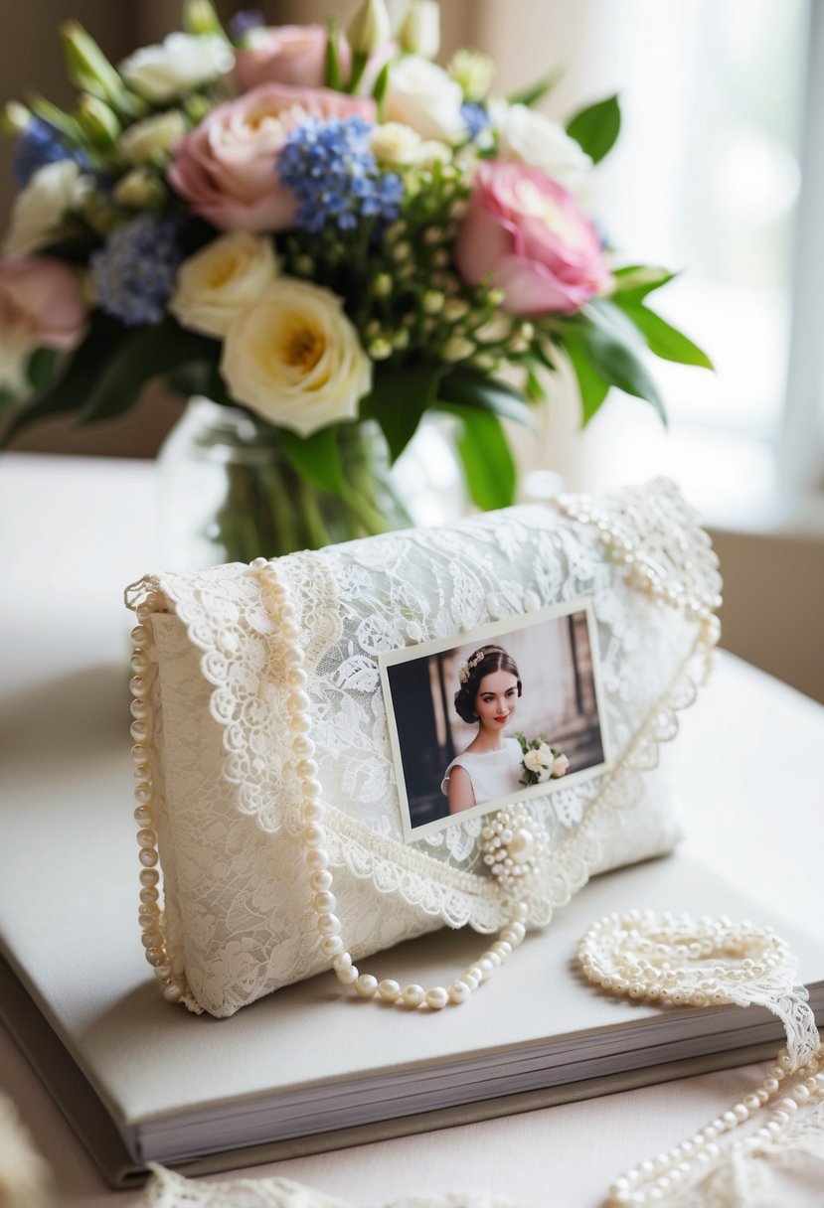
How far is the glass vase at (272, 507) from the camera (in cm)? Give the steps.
Opposite edges: (159, 490), (454, 442)
Actual span ~ 23.9 cm
Span in the image = sqrt((454 - 159)**2 + (490 - 442)**2) = 299 px
Focal length ~ 1250 px
Distance = focal length * actual span / span in the image = 1250 * 23.9 / 299 = 99.9 cm
